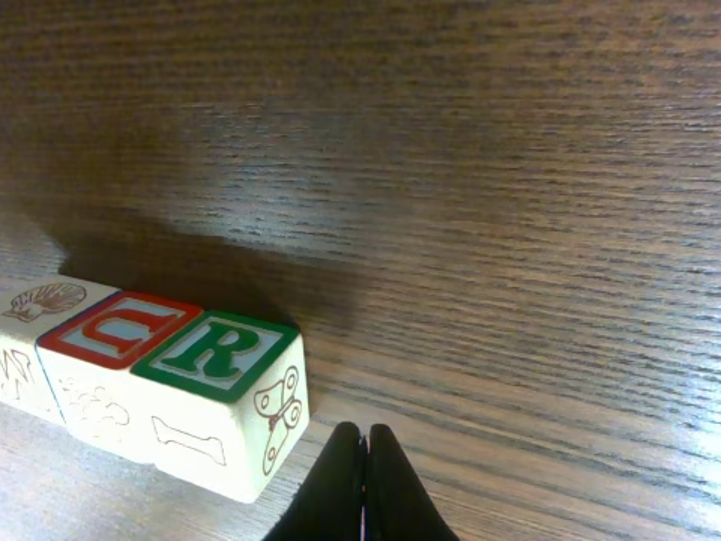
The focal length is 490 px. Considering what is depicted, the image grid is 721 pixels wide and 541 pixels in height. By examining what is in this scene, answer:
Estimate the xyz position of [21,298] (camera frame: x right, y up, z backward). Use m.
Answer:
(-0.096, -0.008, -0.136)

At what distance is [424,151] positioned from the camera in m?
0.091

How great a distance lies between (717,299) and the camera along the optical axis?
0.082 m

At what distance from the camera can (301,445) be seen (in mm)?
143

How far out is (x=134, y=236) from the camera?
133mm

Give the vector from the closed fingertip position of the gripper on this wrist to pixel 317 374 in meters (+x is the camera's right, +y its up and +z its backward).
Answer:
(-0.011, 0.007, -0.033)

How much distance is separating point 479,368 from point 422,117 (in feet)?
0.179

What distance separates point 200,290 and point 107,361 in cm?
2.9

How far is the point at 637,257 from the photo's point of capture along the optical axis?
0.277ft

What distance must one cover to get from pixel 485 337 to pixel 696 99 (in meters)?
0.056

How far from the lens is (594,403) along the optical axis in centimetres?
9.9

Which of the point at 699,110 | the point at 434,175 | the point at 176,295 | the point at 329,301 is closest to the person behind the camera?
the point at 699,110

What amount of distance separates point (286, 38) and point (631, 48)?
0.060 metres

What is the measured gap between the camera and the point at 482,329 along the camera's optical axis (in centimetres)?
10.2

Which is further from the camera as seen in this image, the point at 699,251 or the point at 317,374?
the point at 317,374

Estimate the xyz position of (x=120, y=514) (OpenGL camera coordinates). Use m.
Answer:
(-0.106, -0.108, -0.214)

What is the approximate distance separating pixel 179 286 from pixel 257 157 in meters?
0.049

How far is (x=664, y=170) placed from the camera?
7.7 cm

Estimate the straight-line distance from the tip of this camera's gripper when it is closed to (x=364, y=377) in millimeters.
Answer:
28

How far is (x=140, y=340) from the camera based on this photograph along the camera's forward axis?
0.118 metres

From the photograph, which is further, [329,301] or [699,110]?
[329,301]

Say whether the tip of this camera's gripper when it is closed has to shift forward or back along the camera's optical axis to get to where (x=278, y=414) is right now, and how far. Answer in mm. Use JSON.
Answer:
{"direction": "forward", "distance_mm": 20}

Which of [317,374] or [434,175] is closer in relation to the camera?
[434,175]

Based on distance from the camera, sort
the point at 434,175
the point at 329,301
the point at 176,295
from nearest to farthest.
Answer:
1. the point at 434,175
2. the point at 329,301
3. the point at 176,295

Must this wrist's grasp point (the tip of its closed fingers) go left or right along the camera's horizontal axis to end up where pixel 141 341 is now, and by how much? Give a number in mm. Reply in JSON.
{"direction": "left", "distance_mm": 52}

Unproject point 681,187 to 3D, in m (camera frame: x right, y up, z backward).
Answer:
(0.051, 0.013, -0.077)

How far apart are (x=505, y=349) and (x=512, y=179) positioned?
36 mm
